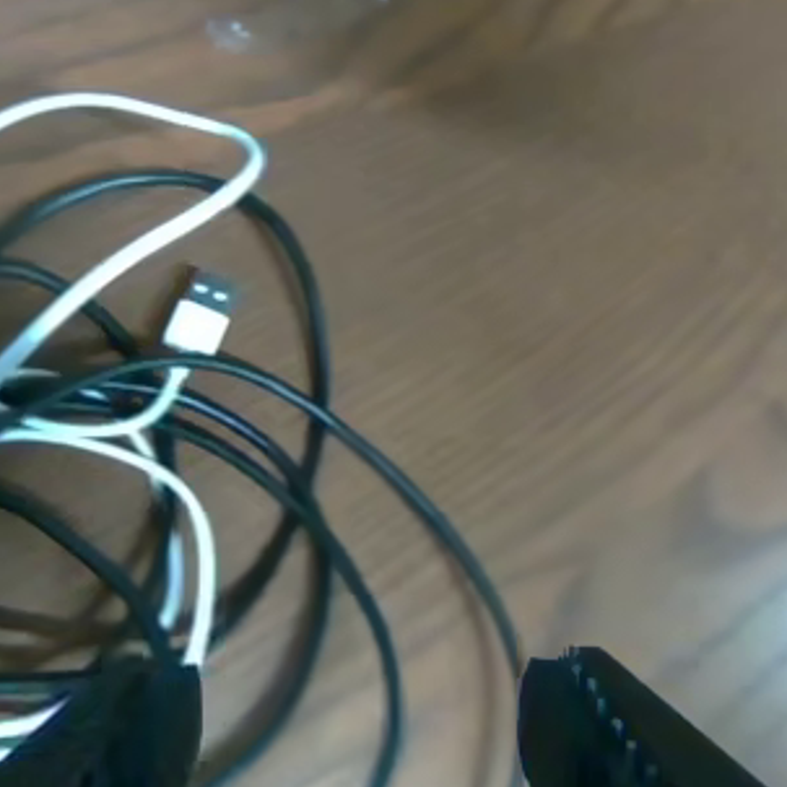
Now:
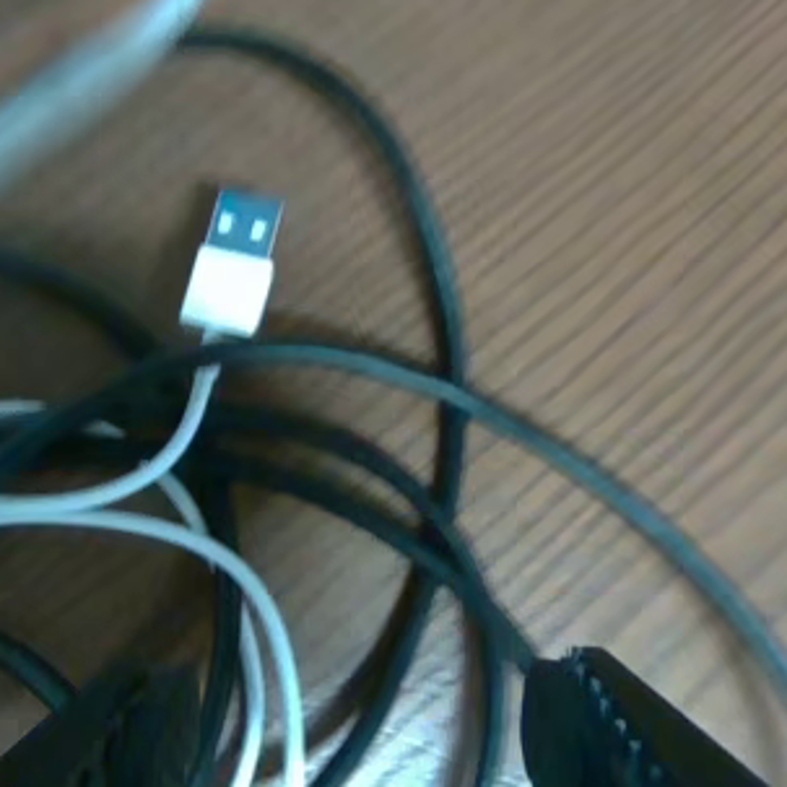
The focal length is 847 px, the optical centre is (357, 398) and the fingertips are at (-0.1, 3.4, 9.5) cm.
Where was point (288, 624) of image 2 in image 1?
[213, 531]
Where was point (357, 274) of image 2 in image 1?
[270, 338]
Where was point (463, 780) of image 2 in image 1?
[295, 660]
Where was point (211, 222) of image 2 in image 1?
[190, 286]
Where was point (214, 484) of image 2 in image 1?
[166, 441]
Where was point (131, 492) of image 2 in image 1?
[119, 434]
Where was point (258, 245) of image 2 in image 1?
[221, 305]
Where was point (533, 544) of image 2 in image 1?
[358, 517]
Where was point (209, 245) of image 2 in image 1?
[187, 299]
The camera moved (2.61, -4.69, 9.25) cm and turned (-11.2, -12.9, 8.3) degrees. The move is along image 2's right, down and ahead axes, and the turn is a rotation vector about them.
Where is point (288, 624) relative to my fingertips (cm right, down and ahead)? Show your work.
Match in image 1: (213, 531)
Lens distortion: small
Corrected for the turn = (213, 531) rotated by (11.2, 12.9, -8.3) degrees = (414, 369)
Shift in y = 369 - 624 = -255 px
Pixels from centre = 369 - 398 = -29 px
Depth = (focal length · move down - pixels from centre · move ahead) / shift = (847 · (-4.69) - (-29) · 9.25) / (-255) = (-3972.43 - (-268.25)) / (-255) = -3704.18 / (-255) = 14.5 cm
Right of the camera = (x - centre x) · depth / focal length = (288 - 357) · 14.5 / 847 = -1.2 cm
Down from the camera = (y - centre y) · depth / focal length = (624 - 398) · 14.5 / 847 = 3.9 cm
From the fingertips = (right, down, depth) - fingertips = (-1.2, 3.9, 14.5) - (-0.1, 3.4, 9.5) = (-1.1, 0.5, 5.0) cm
Would closing now pinch that exact spot? no
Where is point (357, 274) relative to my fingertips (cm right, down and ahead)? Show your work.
Match in image 1: (270, 338)
Lens distortion: small
Corrected for the turn = (270, 338) rotated by (11.2, 12.9, -8.3) degrees = (441, 167)
Shift in y = 167 - 274 = -107 px
Pixels from centre = 167 - 398 = -231 px
Depth = (focal length · move down - pixels from centre · move ahead) / shift = (847 · (-4.69) - (-231) · 9.25) / (-107) = (-3972.43 - (-2136.75)) / (-107) = -1835.68 / (-107) = 17.2 cm
Right of the camera = (x - centre x) · depth / focal length = (357 - 357) · 17.2 / 847 = 0.0 cm
Down from the camera = (y - centre y) · depth / focal length = (274 - 398) · 17.2 / 847 = -2.5 cm
From the fingertips = (right, down, depth) - fingertips = (0.0, -2.5, 17.2) - (-0.1, 3.4, 9.5) = (0.1, -5.9, 7.7) cm
Would closing now pinch that exact spot? no
